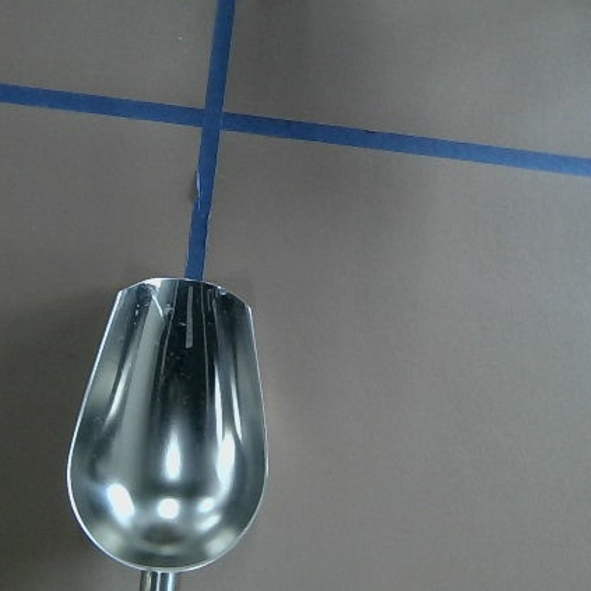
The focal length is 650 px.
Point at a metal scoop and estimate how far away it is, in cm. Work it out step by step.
Pixel: (168, 468)
Edges: (69, 475), (266, 475)
Apparent size = 266 - 69 = 197 px
Actual size ~ 9.7 cm
Distance from the camera = focal length * actual size / apparent size = 650 * 9.7 / 197 = 32.0 cm
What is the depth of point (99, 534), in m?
0.312
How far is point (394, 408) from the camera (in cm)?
36.2
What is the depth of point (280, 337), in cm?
35.9
